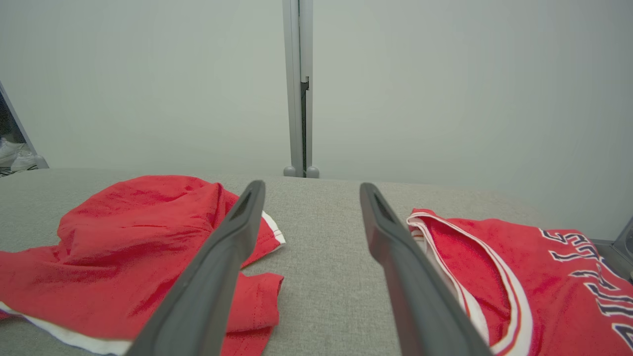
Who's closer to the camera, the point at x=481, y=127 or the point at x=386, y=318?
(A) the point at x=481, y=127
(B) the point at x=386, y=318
B
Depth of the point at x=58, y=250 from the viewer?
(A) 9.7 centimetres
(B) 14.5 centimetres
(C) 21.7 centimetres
C
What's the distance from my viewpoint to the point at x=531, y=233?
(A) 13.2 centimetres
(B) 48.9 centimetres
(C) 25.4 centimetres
C
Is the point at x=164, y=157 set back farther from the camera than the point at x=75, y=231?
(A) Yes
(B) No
A
